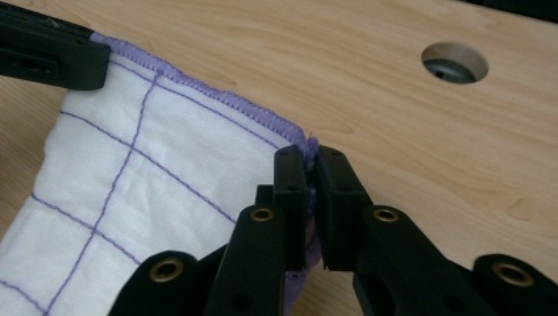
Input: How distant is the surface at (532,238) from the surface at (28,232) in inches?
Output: 10.5 inches or so.
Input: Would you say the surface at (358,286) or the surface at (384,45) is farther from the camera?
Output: the surface at (384,45)
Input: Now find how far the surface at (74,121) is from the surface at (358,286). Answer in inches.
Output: It's about 5.6 inches.
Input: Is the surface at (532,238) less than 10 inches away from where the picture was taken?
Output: yes
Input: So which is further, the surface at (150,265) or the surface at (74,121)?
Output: The surface at (74,121), by depth.
